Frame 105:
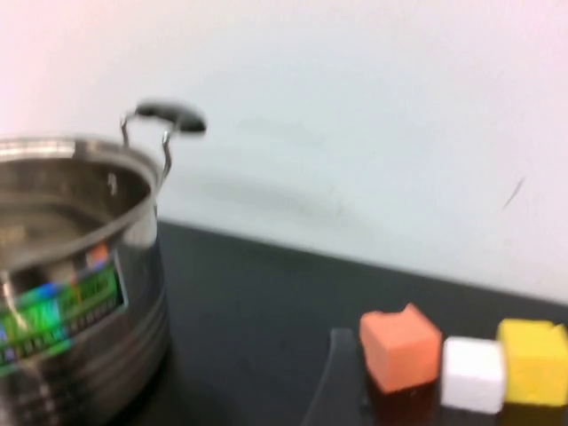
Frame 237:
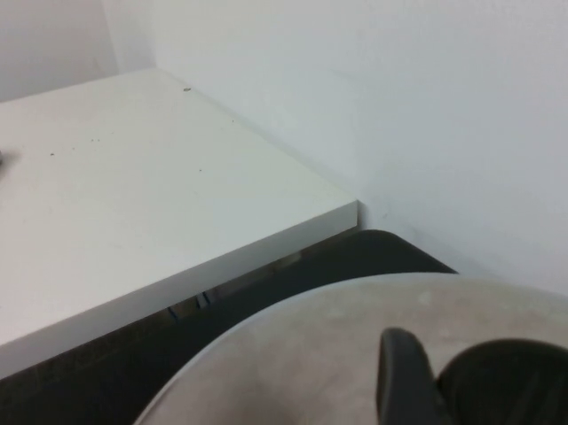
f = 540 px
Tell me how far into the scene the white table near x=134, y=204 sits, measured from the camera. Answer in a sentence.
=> The white table near x=134, y=204 lies at roughly 58.4 cm from the camera.
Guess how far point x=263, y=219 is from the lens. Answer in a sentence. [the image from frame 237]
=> Relative to the camera, point x=263, y=219 sits at a depth of 55.0 cm.
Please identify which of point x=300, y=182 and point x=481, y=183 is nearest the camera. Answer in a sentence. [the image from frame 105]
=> When point x=300, y=182 and point x=481, y=183 are compared by distance to the camera, the closer is point x=481, y=183.
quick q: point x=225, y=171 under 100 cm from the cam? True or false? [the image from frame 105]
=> True
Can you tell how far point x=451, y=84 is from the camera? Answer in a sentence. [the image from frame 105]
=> The camera sees point x=451, y=84 at a depth of 40.3 cm.
